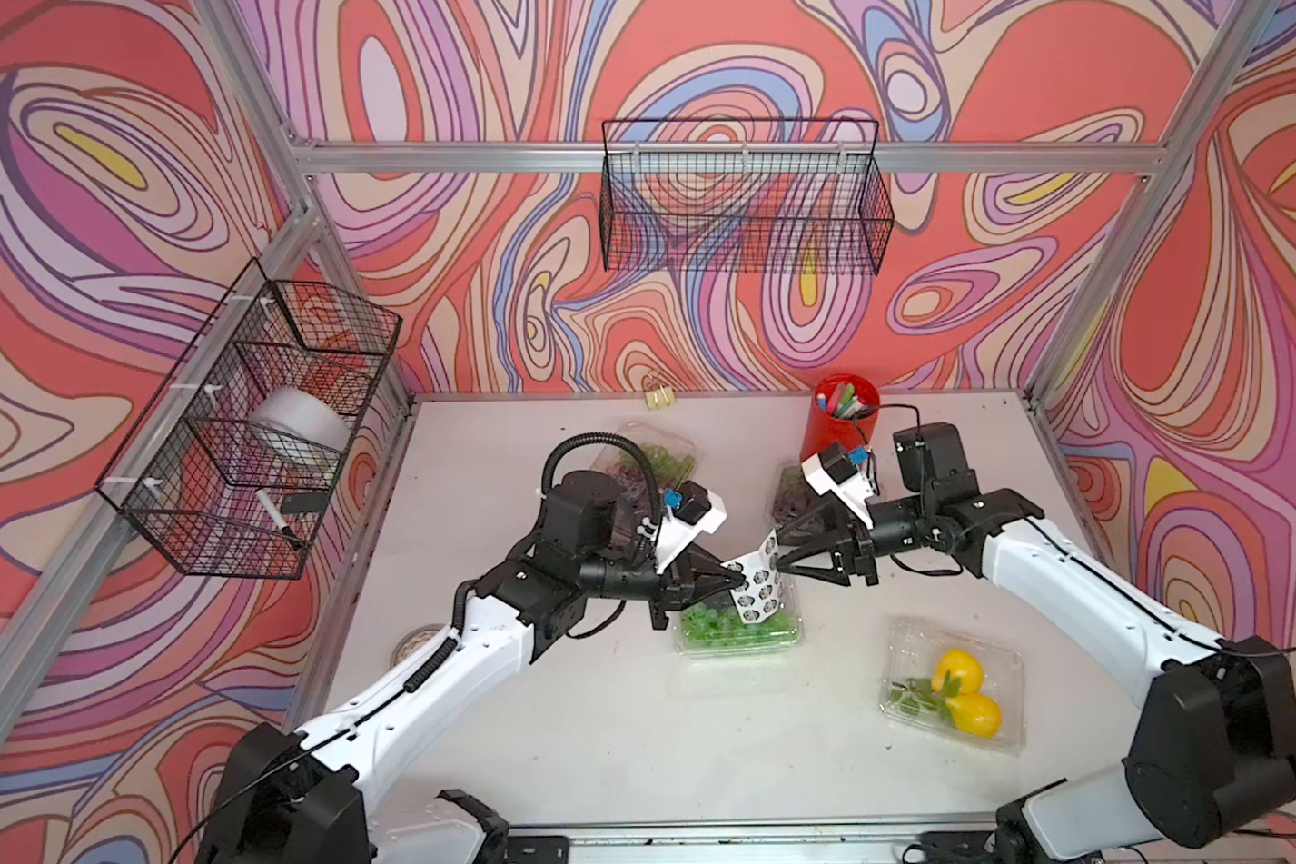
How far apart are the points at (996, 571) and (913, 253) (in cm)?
61.5
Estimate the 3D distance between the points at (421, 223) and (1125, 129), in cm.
100.4
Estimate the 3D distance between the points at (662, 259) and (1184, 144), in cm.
72.8
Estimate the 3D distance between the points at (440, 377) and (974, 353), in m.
0.981
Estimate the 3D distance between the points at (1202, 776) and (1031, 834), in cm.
27.4
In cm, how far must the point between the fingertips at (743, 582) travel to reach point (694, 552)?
7.1
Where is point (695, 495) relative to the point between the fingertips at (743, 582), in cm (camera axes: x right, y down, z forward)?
-5.2, -9.9, -9.0
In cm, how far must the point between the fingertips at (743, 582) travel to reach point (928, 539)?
19.5
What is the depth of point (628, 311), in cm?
112.0
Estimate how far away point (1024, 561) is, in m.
0.561
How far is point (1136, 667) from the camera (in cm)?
47.2
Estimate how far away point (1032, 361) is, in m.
1.218
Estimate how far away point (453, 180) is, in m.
0.950
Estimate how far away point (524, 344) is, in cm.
118.4
